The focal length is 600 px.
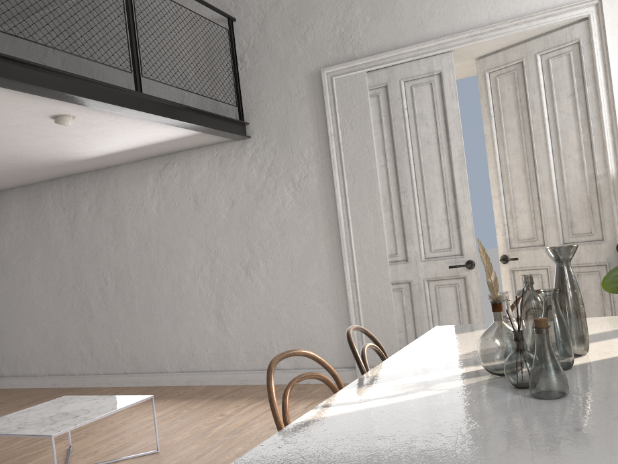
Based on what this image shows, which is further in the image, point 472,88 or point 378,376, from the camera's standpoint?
point 472,88

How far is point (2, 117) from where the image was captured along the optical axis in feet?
14.2

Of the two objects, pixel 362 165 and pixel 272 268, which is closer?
pixel 362 165

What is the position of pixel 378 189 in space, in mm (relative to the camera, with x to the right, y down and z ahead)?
(631, -387, 5371)

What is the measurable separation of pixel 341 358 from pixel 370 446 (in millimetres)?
4257

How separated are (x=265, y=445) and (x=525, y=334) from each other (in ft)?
3.35

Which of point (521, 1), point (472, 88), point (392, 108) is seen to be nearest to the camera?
point (521, 1)

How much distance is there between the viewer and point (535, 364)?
159cm

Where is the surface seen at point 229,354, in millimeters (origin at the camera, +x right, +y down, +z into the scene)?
(-819, 1261, 6106)

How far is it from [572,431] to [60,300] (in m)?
6.83

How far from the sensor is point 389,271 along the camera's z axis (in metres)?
5.36

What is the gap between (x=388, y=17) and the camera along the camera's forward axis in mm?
5304

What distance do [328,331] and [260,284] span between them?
0.85m

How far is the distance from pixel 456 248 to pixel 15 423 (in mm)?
3567

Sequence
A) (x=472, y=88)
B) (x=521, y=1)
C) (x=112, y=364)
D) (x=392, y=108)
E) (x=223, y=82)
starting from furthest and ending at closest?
(x=472, y=88), (x=112, y=364), (x=223, y=82), (x=392, y=108), (x=521, y=1)

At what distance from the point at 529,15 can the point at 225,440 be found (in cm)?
401

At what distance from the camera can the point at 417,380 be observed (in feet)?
6.44

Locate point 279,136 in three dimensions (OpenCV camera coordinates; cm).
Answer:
(-29, -92, 581)

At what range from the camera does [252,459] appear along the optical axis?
4.51ft

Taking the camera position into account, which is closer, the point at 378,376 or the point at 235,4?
the point at 378,376

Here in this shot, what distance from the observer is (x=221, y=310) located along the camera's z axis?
614 centimetres

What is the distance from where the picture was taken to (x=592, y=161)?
467 cm

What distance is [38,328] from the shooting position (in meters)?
7.30
